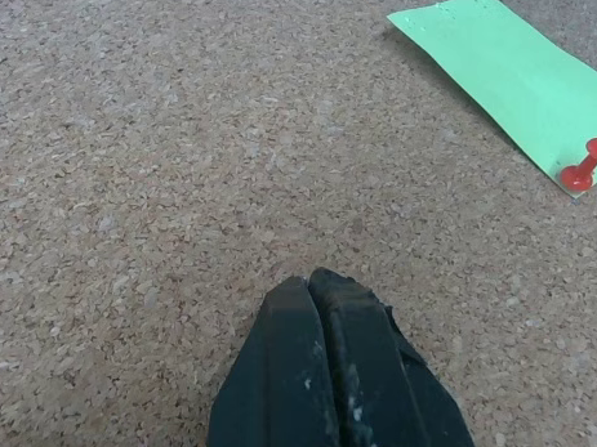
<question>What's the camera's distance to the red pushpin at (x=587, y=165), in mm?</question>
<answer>130</answer>
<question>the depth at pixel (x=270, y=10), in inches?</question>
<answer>7</answer>
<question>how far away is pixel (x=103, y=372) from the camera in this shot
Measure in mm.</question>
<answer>92</answer>
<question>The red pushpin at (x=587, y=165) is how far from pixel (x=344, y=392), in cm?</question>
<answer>10</answer>
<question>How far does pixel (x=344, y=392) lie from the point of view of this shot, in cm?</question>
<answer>6</answer>
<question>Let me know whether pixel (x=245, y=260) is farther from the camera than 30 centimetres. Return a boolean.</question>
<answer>false</answer>
